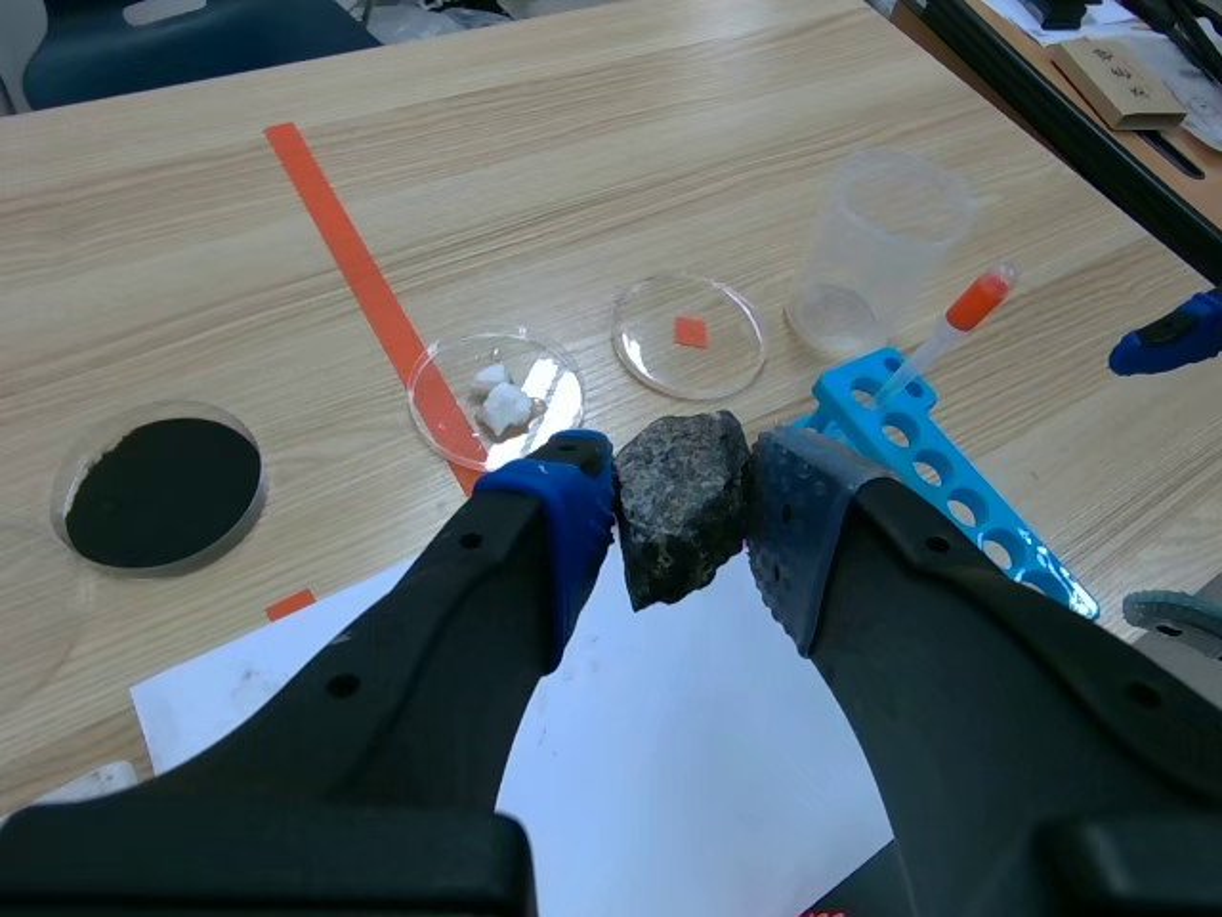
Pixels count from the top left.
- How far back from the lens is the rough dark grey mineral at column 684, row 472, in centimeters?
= 14.4
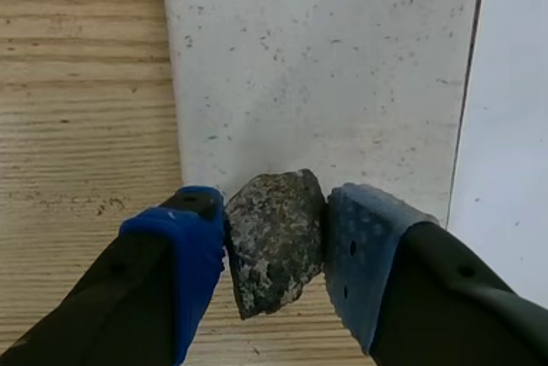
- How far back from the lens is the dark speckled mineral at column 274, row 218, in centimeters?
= 12.7
